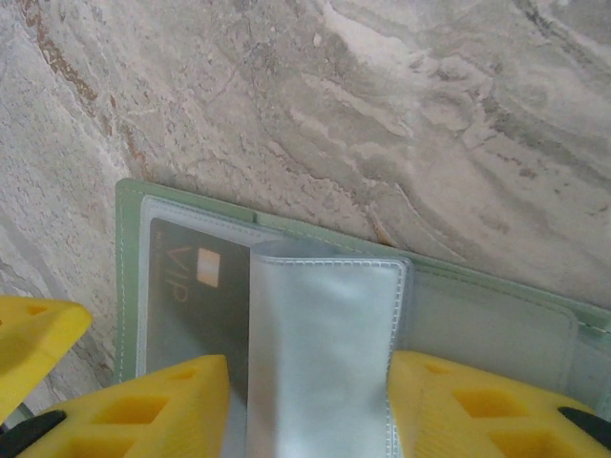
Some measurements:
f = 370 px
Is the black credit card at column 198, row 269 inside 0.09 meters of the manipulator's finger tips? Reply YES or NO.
YES.

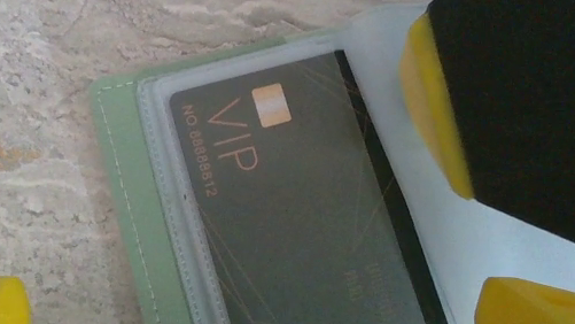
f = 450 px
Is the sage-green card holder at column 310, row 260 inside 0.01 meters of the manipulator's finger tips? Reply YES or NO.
NO.

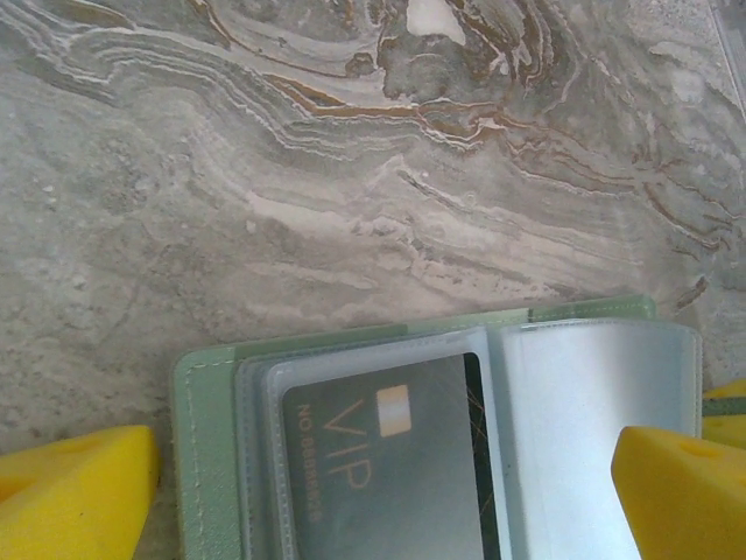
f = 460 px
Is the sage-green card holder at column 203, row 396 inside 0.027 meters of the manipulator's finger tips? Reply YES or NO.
NO.

